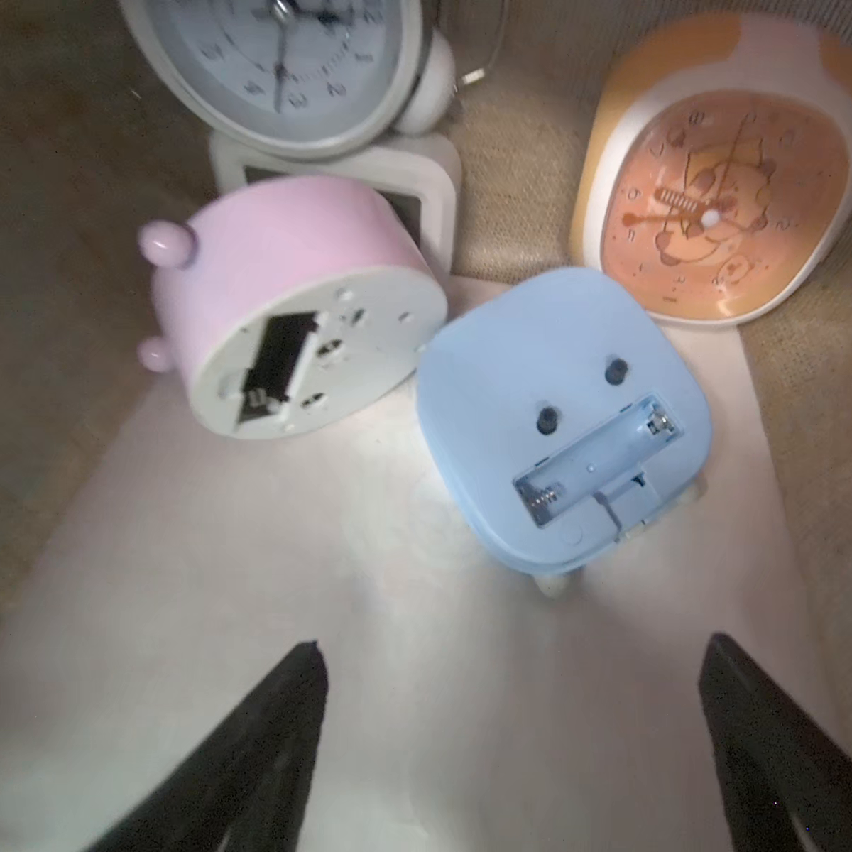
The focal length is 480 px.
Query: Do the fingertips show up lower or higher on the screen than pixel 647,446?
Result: Lower
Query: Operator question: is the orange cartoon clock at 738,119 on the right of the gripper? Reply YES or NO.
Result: YES
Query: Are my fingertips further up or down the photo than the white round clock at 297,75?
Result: Down
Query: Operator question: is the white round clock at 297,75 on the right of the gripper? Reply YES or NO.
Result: NO
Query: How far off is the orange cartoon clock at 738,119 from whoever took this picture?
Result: 15.3 cm
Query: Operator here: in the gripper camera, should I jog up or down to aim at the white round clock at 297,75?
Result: Up
